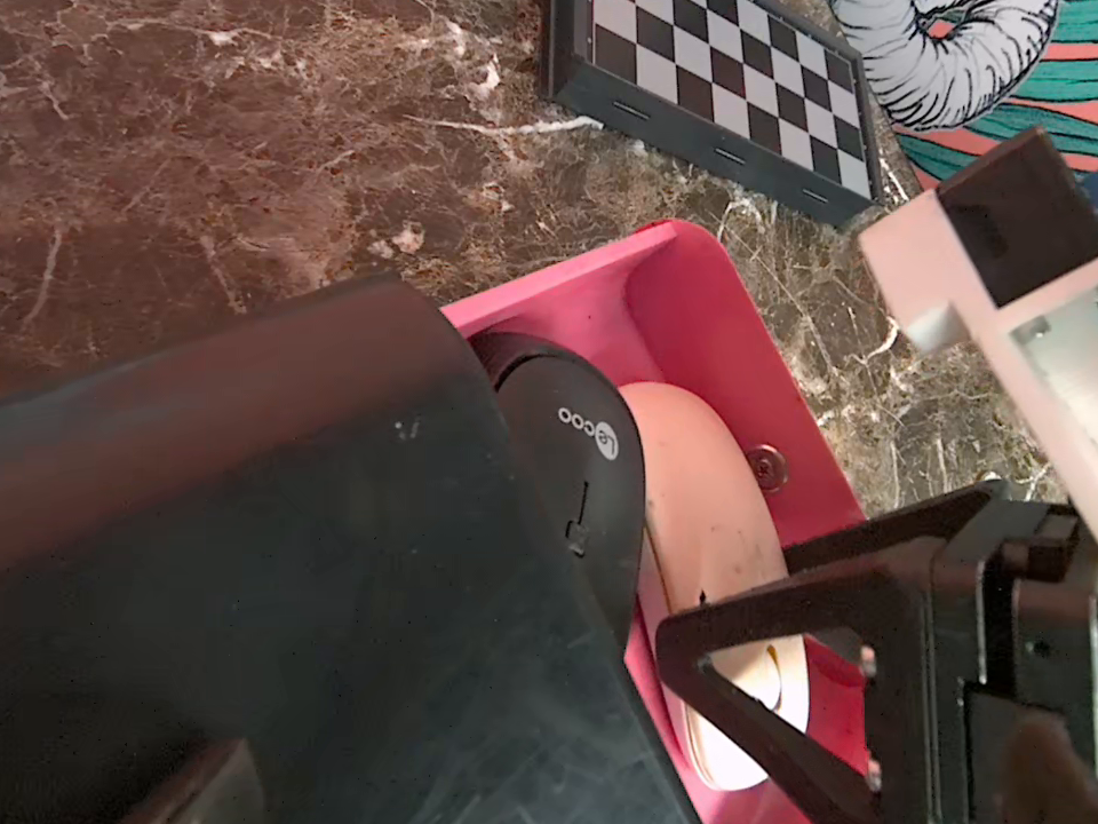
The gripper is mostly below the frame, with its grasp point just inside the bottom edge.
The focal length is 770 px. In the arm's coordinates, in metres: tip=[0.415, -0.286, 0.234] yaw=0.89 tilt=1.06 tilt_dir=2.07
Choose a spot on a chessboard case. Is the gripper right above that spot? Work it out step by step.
Chessboard case: at (588, 82)
Spot straight below the gripper: (510, 772)
Offset right in the image ≈ 0.095 m
Offset up in the image ≈ 0.306 m
Image right, in the arm's axes = (cos(yaw), sin(yaw)) = (cos(0.89), sin(0.89)) = (0.629, 0.777)
Image up, in the arm's axes = (-sin(yaw), cos(yaw)) = (-0.777, 0.629)
Move = offset right · image right + offset up · image up = 0.095 · (0.629, 0.777) + 0.306 · (-0.777, 0.629) = (-0.178, 0.266) m
New position = tip + move = (0.415, -0.286) + (-0.178, 0.266) = (0.237, -0.020) m
Distance to move = √((-0.178)² + 0.266²) = 0.320 m
Lined up (within 0.02 m)? 0.320 ≥ 0.02, so no
